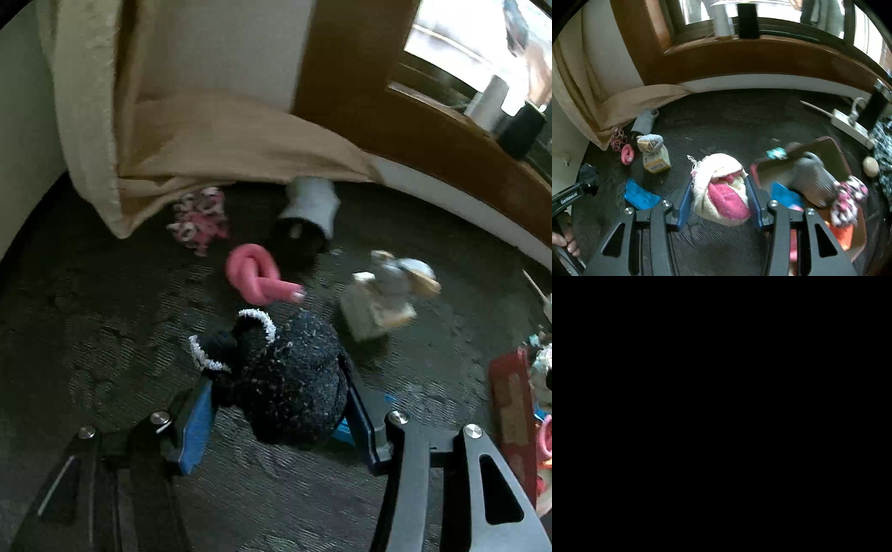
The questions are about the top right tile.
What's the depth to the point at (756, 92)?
35.4 cm from the camera.
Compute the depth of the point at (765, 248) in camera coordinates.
Somewhere near 15.4 cm.
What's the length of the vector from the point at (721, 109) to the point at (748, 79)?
I'd say 13.2 cm.
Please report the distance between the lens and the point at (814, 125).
It's 26.5 cm away.
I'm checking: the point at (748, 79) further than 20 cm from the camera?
Yes
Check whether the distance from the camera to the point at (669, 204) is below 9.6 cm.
Yes
